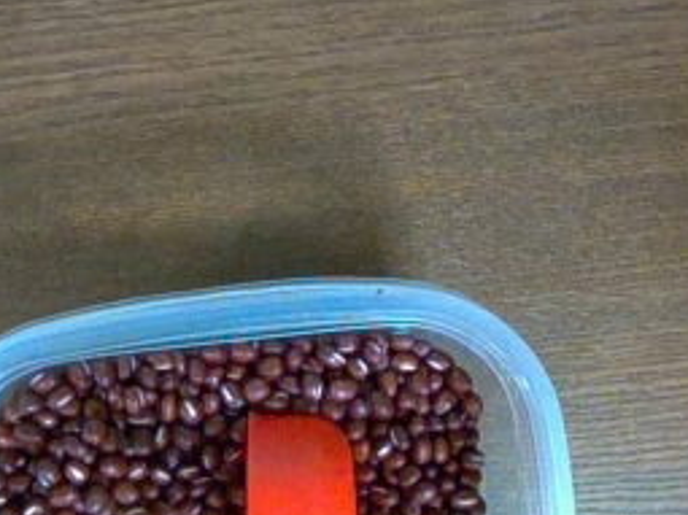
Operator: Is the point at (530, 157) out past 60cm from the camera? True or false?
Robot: False.
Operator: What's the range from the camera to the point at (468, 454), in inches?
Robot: ~9.7in.
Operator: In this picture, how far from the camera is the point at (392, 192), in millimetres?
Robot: ~288mm.
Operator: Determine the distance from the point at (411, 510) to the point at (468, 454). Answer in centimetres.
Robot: ~2.3cm.
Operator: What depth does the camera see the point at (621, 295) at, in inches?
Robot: ~11.6in.
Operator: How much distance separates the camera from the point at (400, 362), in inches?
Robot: ~9.5in.
